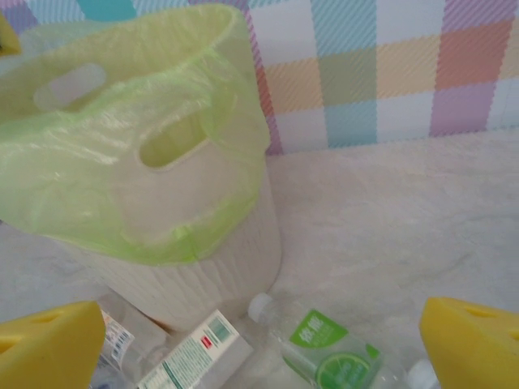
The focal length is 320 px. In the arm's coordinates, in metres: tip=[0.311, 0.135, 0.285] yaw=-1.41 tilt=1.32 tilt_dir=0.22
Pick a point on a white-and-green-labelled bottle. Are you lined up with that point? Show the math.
White-and-green-labelled bottle: at (331, 350)
Where the gripper would land if it went straight down: below the picture
Error right in the picture ≈ 0.014 m
Error up in the picture ≈ 0.077 m
Picture right, in the arm's axes = (cos(yaw), sin(yaw)) = (cos(-1.41), sin(-1.41)) = (0.160, -0.987)
Picture up, in the arm's axes = (-sin(yaw), cos(yaw)) = (0.987, 0.160)
Move = error right × picture right + error up × picture up = 0.014 × (0.160, -0.987) + 0.077 × (0.987, 0.160) = (0.078, -0.001) m
Target = tip + move = (0.311, 0.135) + (0.078, -0.001) = (0.389, 0.134) m
Distance to move = √(0.078² + (-0.001)²) = 0.078 m
Lined up (within 0.02 m)? 0.078 ≥ 0.02, so no
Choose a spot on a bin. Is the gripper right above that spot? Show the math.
Bin: at (199, 279)
Where the gripper would land if it went straight down: below the picture
Error right in the picture ≈ -0.096 m
Error up in the picture ≈ 0.131 m
Picture right, in the arm's axes = (cos(yaw), sin(yaw)) = (cos(-1.41), sin(-1.41)) = (0.160, -0.987)
Picture up, in the arm's axes = (-sin(yaw), cos(yaw)) = (0.987, 0.160)
Move = error right × picture right + error up × picture up = -0.096 × (0.160, -0.987) + 0.131 × (0.987, 0.160) = (0.114, 0.116) m
Target = tip + move = (0.311, 0.135) + (0.114, 0.116) = (0.425, 0.251) m
Distance to move = √(0.114² + 0.116²) = 0.163 m
Lined up (within 0.02 m)? 0.163 ≥ 0.02, so no
